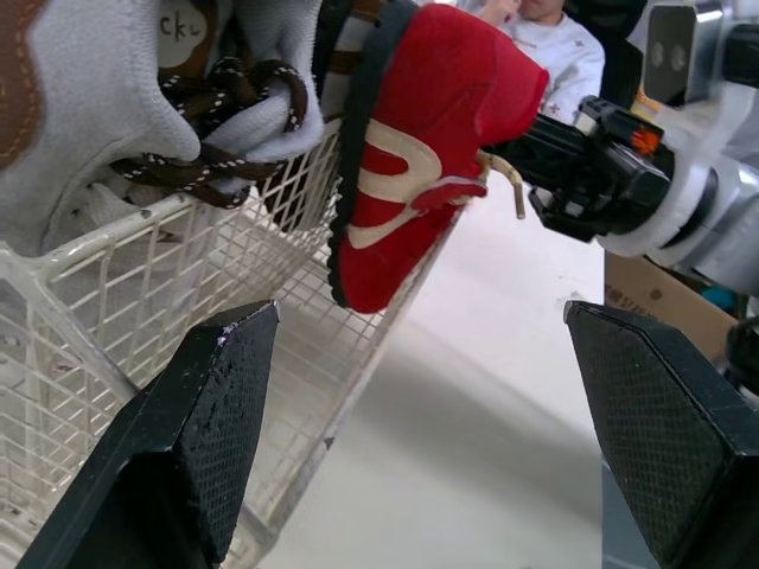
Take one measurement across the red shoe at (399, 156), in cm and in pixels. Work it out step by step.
Real span ~ 6.1 cm
Opposite edges: (344, 129), (478, 196)
Span in pixels = sqrt((478 - 344)**2 + (196 - 129)**2) = 150 px
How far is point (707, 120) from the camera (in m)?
0.199
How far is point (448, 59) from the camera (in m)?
0.161
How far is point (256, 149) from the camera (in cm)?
11.3
